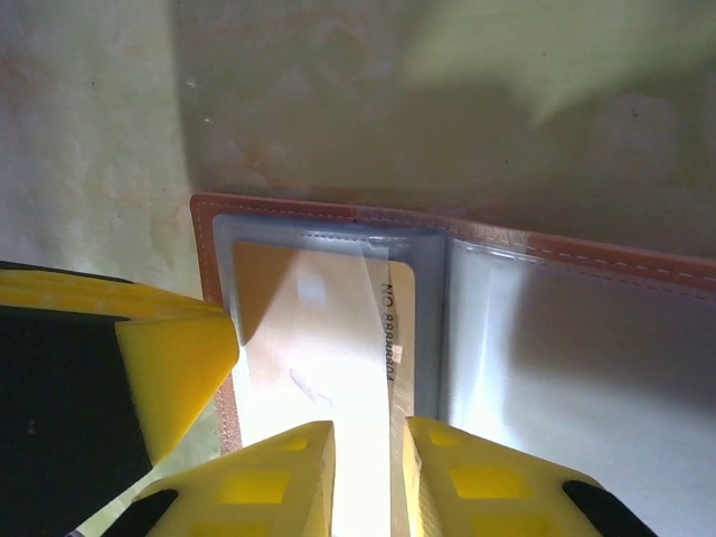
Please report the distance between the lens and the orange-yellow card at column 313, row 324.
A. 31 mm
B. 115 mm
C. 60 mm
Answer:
B. 115 mm
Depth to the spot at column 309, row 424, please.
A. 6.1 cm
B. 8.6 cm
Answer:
B. 8.6 cm
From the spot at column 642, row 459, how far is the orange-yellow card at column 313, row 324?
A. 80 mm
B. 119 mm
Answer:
A. 80 mm
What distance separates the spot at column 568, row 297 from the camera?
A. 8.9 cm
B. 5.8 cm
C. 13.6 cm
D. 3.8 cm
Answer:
A. 8.9 cm
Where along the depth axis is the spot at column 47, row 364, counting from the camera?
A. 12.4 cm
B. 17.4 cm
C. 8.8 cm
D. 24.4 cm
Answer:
C. 8.8 cm
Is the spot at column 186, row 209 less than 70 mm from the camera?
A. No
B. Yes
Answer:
A. No
